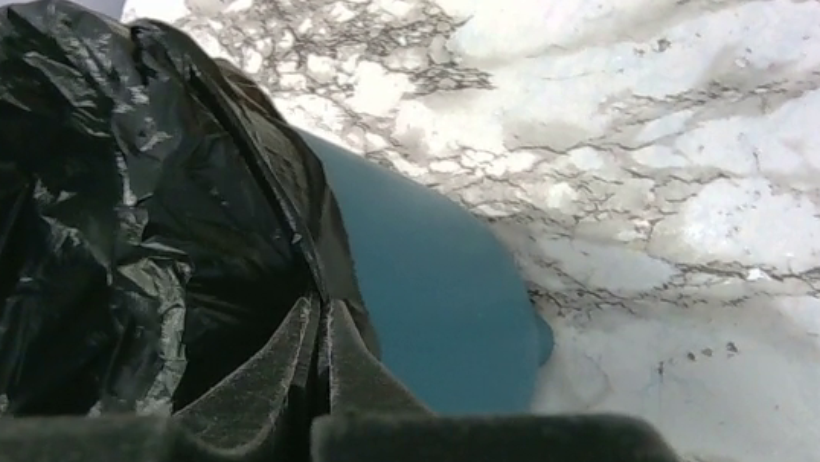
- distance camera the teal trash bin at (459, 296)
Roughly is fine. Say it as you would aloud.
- Twenty-six centimetres.
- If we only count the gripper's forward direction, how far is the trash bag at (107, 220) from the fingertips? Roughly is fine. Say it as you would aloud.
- Ten centimetres.
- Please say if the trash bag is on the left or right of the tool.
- Left.
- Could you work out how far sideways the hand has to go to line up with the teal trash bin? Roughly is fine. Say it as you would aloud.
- Five centimetres to the right.
